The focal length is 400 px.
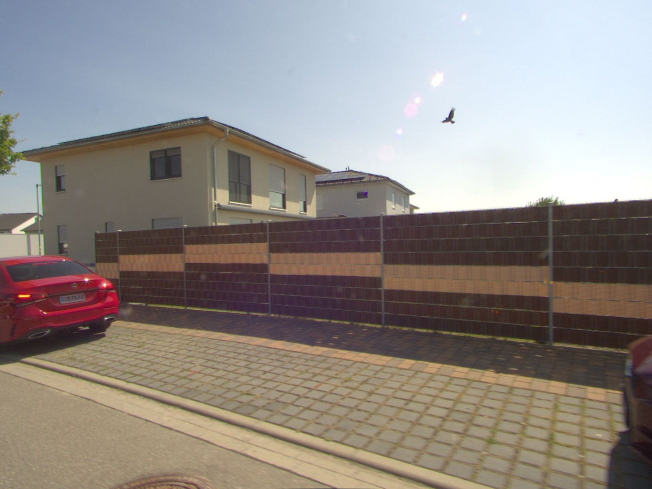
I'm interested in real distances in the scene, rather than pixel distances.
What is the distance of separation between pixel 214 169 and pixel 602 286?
13.8 meters

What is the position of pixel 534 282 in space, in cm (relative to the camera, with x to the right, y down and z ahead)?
(290, 51, 554)

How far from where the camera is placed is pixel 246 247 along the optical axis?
8458 millimetres

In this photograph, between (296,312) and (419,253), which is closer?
(419,253)

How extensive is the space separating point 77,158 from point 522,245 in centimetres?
1962

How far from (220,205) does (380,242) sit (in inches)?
421

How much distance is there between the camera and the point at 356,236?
705 cm

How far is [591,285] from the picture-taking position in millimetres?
5180

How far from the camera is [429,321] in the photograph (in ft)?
20.7

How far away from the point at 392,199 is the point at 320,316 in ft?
86.0

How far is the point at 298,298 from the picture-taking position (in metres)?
7.80

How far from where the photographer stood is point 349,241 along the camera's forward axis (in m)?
7.14

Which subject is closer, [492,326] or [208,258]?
[492,326]

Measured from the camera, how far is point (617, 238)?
16.4 feet

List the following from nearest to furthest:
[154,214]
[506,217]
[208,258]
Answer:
[506,217]
[208,258]
[154,214]

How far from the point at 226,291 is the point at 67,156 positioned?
15.0 m

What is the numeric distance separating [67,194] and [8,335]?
15450 millimetres

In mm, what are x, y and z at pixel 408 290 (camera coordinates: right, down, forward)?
(1359, 731, 6548)

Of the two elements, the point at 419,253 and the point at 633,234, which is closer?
the point at 633,234

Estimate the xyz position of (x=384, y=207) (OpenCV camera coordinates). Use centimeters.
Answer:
(455, -272, 3095)

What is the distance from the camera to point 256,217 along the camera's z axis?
18.6 metres

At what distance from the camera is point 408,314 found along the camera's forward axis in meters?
6.51

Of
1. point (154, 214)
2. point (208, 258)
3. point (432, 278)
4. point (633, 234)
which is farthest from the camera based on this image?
point (154, 214)
